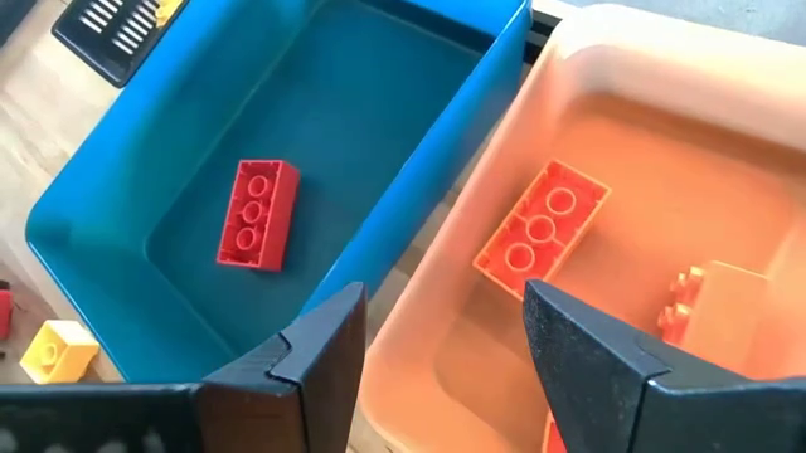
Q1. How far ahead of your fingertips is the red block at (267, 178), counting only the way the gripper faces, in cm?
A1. ~15.3 cm.

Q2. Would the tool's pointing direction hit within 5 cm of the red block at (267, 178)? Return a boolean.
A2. False

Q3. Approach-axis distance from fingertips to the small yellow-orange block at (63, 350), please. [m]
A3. ~0.121 m.

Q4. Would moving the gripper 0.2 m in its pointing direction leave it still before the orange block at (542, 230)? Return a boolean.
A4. False

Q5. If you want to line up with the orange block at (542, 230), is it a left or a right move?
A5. Right.

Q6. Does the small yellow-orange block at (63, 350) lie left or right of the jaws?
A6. Left.

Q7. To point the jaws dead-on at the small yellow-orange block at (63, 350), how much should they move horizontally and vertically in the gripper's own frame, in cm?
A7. 23.5 cm left, 11.0 cm down.

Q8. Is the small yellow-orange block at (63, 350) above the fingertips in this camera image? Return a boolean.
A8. False.

